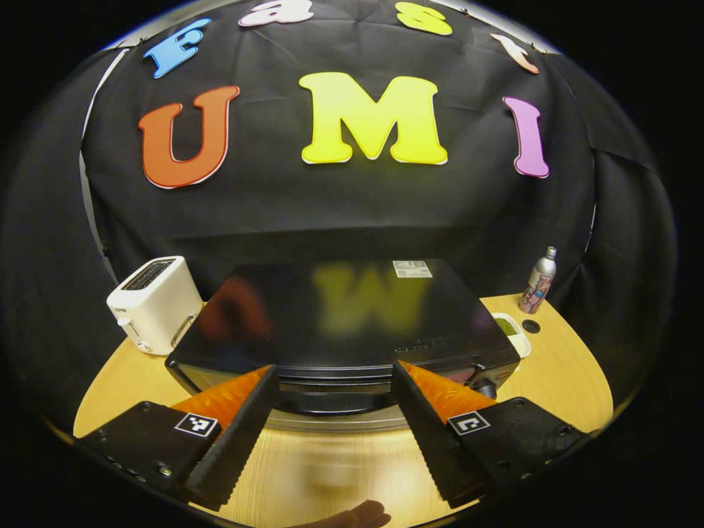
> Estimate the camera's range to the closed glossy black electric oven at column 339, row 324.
19.1cm.
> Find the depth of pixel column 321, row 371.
14.4cm.
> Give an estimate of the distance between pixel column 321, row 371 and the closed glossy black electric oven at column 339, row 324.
5.4cm.
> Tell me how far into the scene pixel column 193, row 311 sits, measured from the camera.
42.9cm.
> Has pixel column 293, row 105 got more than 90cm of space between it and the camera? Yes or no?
No.
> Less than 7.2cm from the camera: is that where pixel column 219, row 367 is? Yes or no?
No.
